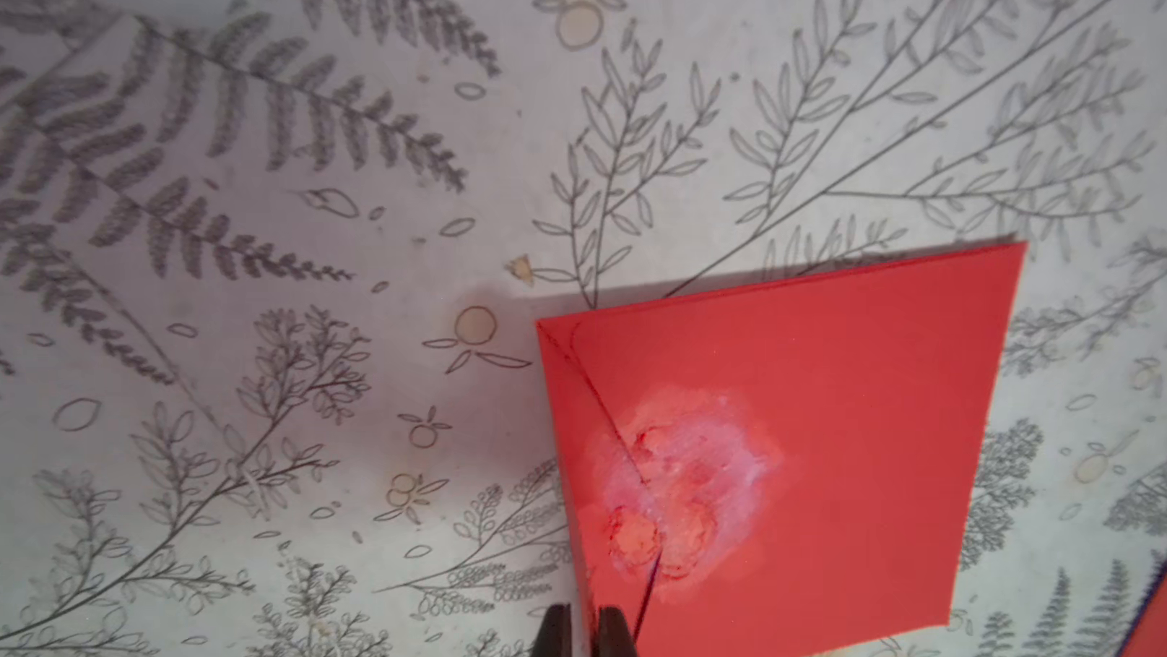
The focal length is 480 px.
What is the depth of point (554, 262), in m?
0.10
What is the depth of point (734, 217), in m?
0.10
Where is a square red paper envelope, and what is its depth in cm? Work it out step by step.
Pixel: (771, 418)
Edges: (568, 512), (980, 444)
Span in pixels = sqrt((980 - 568)**2 + (512 - 444)**2) = 418 px
Physical span ~ 10.6 cm
Depth = focal length * physical span / span in pixels = 480 * 10.6 / 418 = 12.2 cm
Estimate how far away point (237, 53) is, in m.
0.08
